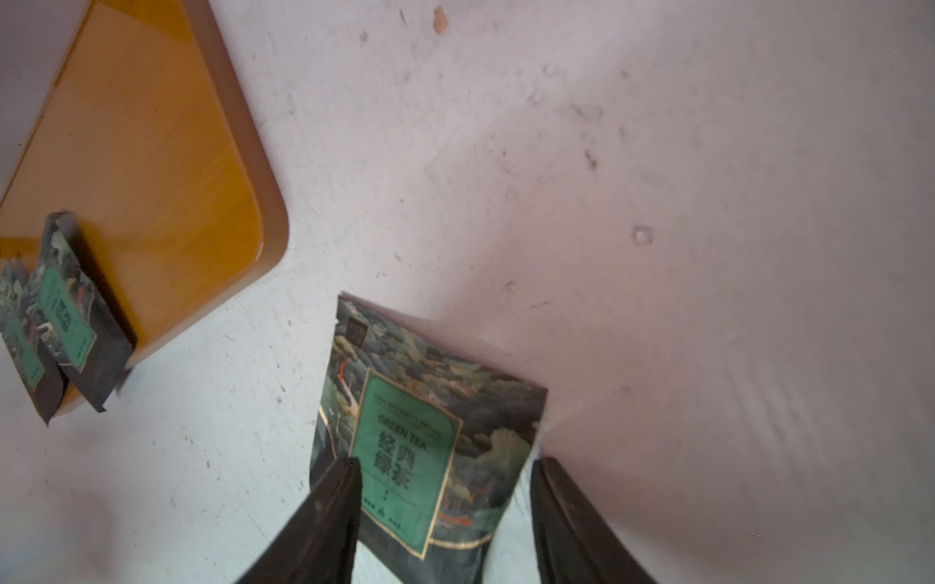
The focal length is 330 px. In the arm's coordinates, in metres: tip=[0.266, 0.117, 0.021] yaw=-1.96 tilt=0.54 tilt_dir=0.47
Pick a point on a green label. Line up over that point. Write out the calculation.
Green label: pixel (404, 434)
Where the gripper would land: (463, 463)
Error right in the image ≈ -0.021 m
Error up in the image ≈ 0.003 m
Image right, in the arm's axes = (cos(yaw), sin(yaw)) = (cos(-1.96), sin(-1.96)) = (-0.379, -0.925)
Image up, in the arm's axes = (-sin(yaw), cos(yaw)) = (0.925, -0.379)
Move = error right · image right + error up · image up = -0.021 · (-0.379, -0.925) + 0.003 · (0.925, -0.379) = (0.011, 0.018) m
Goal = tip + move = (0.266, 0.117) + (0.011, 0.018) = (0.277, 0.135) m
Distance to move = √(0.011² + 0.018²) = 0.021 m
Lined up to begin with (within 0.02 m)? 0.021 ≥ 0.02, so no
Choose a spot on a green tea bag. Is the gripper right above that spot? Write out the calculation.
Green tea bag: pixel (89, 343)
Where the gripper would land: (463, 463)
Error right in the image ≈ -0.215 m
Error up in the image ≈ 0.012 m
Image right, in the arm's axes = (cos(yaw), sin(yaw)) = (cos(-1.96), sin(-1.96)) = (-0.379, -0.925)
Image up, in the arm's axes = (-sin(yaw), cos(yaw)) = (0.925, -0.379)
Move = error right · image right + error up · image up = -0.215 · (-0.379, -0.925) + 0.012 · (0.925, -0.379) = (0.093, 0.194) m
Goal = tip + move = (0.266, 0.117) + (0.093, 0.194) = (0.359, 0.311) m
Distance to move = √(0.093² + 0.194²) = 0.215 m
Lined up (within 0.02 m)? 0.215 ≥ 0.02, so no
